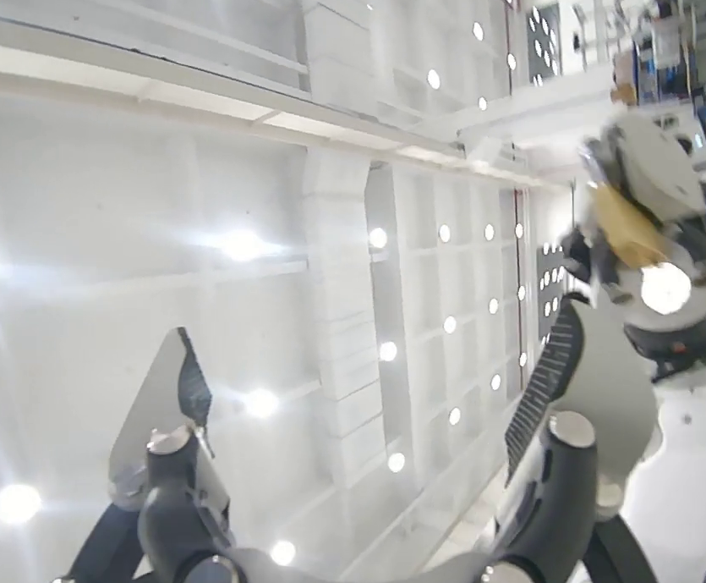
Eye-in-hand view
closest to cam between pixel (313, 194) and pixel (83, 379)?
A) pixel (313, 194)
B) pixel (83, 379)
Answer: B)
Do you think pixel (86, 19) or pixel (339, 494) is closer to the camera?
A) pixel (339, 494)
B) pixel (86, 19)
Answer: B)
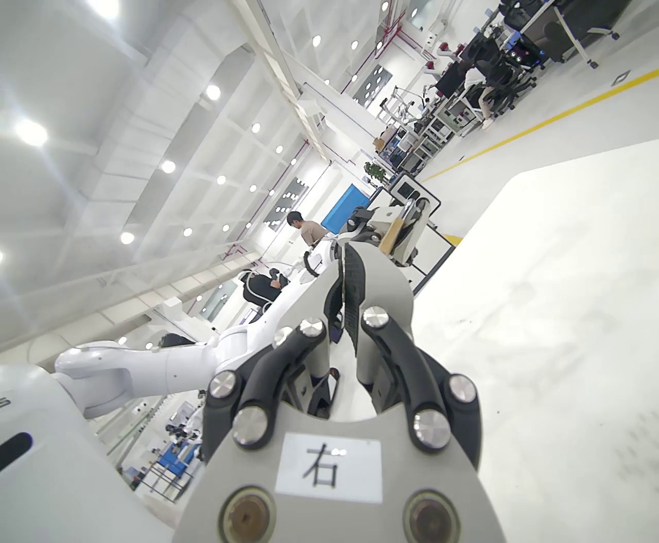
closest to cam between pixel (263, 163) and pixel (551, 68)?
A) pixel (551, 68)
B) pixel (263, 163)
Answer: A)
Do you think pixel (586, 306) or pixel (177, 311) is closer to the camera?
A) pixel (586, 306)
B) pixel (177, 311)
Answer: A)
